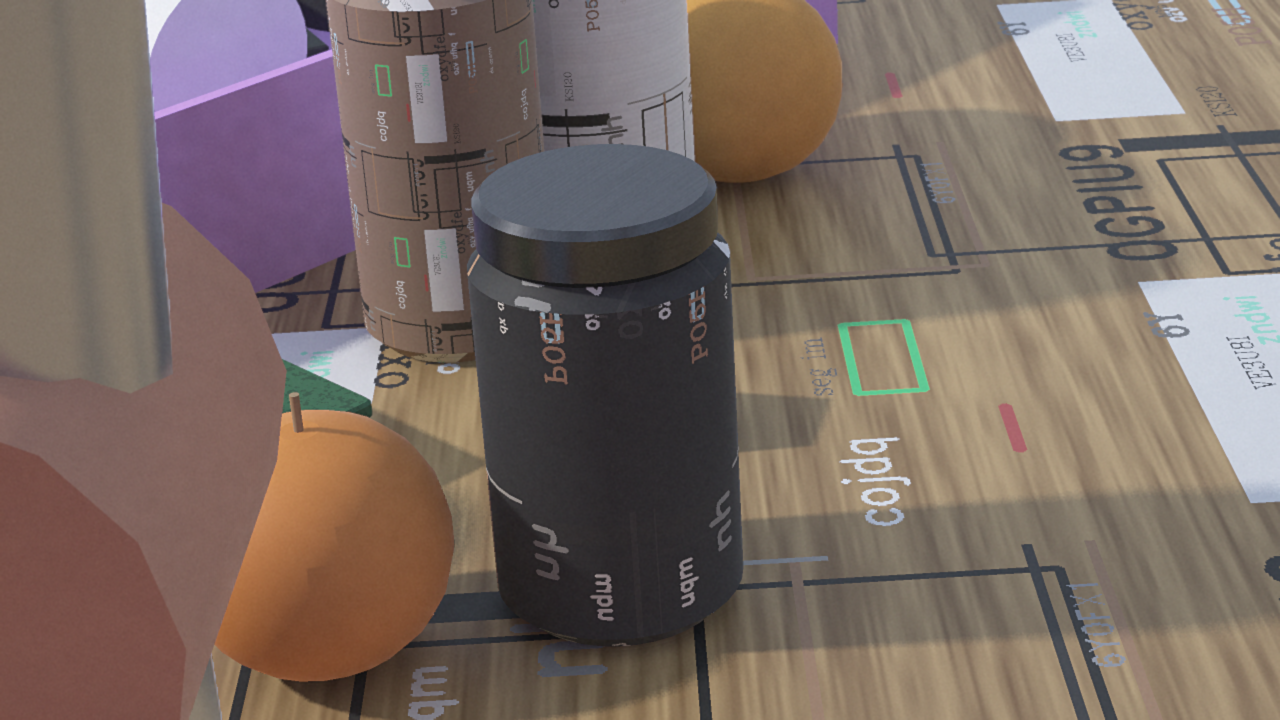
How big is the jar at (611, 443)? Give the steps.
Physical size ≈ 13.0 cm
Edge pixels: (589, 145), (627, 645)
Apparent size = √((627 − 589)² + (645 − 145)²) = 501 px
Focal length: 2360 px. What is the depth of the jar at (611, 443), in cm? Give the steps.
Depth = focal length × physical size ÷ apparent size = 2360 × 13.0 ÷ 501 = 61.2 cm
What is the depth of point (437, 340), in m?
0.771
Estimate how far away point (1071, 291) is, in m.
0.803
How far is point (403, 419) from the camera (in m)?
0.746
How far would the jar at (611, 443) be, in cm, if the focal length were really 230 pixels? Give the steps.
Depth = focal length × physical size ÷ apparent size = 230 × 13.0 ÷ 501 = 6.0 cm
